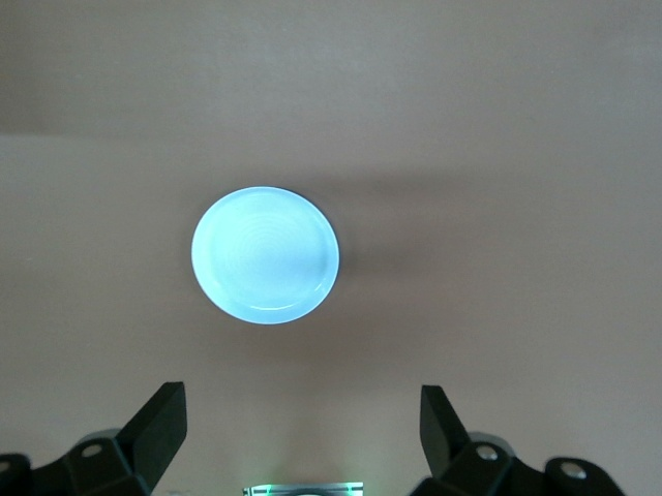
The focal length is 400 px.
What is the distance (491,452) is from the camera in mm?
103

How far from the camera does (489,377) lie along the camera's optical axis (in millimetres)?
587

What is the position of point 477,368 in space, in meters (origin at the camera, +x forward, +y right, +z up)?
(0.582, 0.210, -0.174)

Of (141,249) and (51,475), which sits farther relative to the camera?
(141,249)

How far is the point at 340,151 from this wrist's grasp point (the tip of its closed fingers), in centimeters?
37.0

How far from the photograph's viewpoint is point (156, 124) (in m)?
0.473

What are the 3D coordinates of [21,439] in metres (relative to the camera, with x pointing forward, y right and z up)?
(0.599, -0.471, -0.287)

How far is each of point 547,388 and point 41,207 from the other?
0.742m

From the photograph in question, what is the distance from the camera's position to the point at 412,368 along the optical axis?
1.902 ft

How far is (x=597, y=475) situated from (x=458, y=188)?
1.446ft

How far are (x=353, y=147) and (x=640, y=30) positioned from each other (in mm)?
352

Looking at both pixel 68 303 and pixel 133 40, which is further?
pixel 68 303

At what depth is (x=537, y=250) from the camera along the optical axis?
20.88 inches

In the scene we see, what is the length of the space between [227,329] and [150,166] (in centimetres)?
23.5

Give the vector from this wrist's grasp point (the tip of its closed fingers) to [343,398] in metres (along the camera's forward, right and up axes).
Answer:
(0.429, 0.026, -0.161)

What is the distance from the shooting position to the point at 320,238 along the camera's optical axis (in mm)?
516

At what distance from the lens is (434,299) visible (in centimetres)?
54.8

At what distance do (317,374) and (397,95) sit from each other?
392 mm

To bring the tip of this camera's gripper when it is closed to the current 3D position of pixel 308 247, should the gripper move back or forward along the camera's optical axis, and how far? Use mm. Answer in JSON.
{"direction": "forward", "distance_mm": 356}

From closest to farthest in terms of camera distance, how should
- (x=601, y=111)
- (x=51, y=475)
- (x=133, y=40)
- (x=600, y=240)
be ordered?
(x=51, y=475)
(x=133, y=40)
(x=601, y=111)
(x=600, y=240)

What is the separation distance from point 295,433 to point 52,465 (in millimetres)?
549

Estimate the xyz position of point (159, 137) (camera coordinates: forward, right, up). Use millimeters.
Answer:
(477, -208, 134)

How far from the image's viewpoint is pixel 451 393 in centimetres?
59.4

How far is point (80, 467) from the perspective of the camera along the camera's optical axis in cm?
9.9

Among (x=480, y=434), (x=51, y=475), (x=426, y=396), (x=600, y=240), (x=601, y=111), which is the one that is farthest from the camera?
(x=480, y=434)

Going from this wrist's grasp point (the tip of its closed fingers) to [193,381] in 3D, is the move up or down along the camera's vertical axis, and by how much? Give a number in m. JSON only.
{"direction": "down", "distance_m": 0.132}

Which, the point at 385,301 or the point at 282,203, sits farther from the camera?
the point at 385,301
